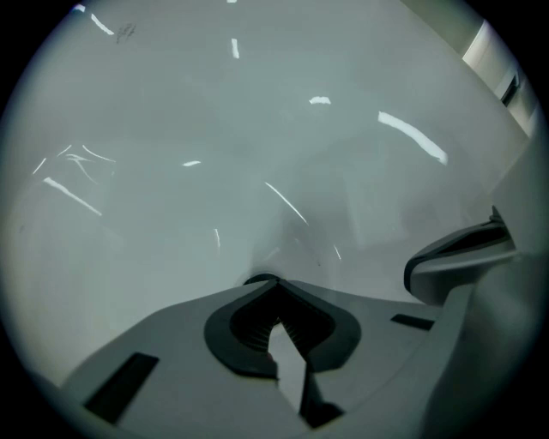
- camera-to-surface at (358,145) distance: 6 inches.
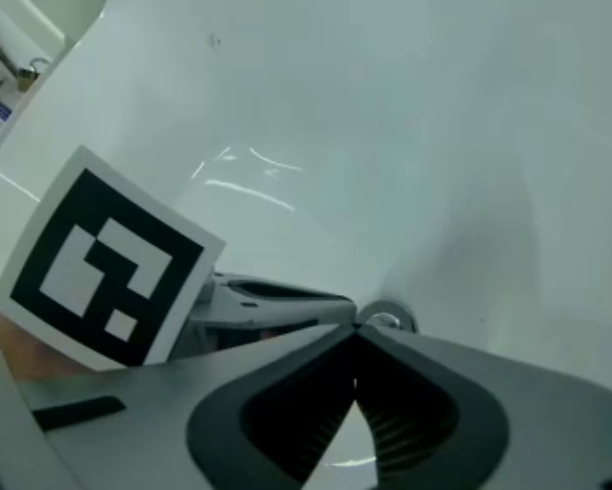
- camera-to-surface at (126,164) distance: 25 inches.
